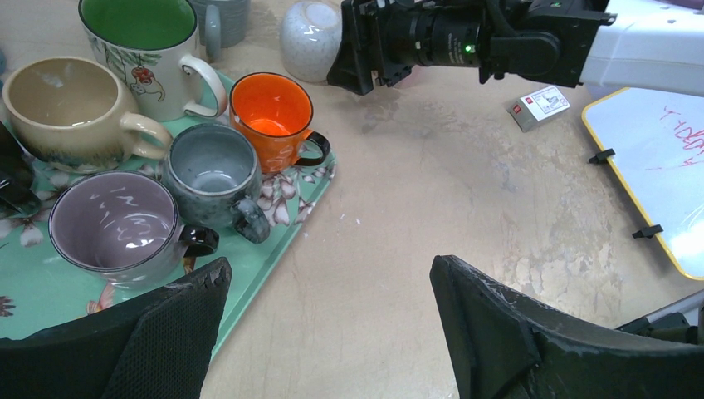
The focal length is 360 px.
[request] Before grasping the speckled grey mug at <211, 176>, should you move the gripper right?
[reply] nope
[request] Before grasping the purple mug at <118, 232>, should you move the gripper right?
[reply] nope
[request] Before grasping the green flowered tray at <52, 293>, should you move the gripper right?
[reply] nope
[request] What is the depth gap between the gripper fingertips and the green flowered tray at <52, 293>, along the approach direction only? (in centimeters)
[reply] 7.5 centimetres
